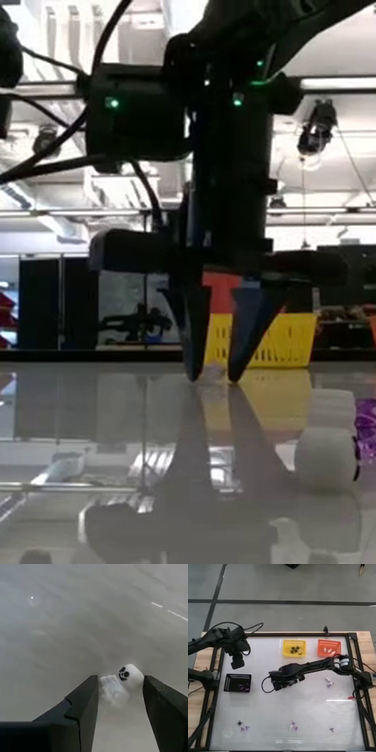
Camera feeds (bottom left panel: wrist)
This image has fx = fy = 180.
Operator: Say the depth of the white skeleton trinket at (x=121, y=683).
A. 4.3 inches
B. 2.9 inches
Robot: A.
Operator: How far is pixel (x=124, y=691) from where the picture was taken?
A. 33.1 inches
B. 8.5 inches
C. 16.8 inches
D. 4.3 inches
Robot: D.
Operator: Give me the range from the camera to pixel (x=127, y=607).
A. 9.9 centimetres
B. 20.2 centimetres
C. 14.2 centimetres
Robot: A.
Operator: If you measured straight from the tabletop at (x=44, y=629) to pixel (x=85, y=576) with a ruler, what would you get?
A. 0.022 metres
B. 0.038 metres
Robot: B.
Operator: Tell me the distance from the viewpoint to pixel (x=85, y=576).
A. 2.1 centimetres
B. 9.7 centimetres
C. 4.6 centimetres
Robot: B.
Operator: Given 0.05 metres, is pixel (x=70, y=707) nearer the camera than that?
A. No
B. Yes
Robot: A.
